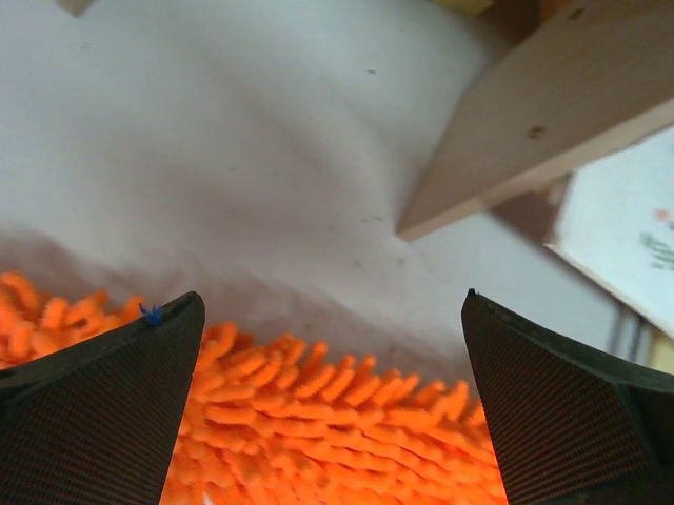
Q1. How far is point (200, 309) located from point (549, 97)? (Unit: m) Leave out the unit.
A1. 0.20

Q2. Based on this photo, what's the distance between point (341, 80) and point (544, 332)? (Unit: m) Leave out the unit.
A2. 0.26

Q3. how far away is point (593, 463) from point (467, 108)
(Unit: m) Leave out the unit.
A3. 0.29

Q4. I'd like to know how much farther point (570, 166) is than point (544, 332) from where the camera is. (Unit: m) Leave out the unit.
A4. 0.07

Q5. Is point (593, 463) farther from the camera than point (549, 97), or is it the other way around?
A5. point (549, 97)

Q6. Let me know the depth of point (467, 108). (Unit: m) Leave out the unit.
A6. 0.31

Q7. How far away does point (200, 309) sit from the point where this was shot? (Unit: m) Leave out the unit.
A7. 0.15

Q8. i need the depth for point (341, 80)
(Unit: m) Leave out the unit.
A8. 0.31

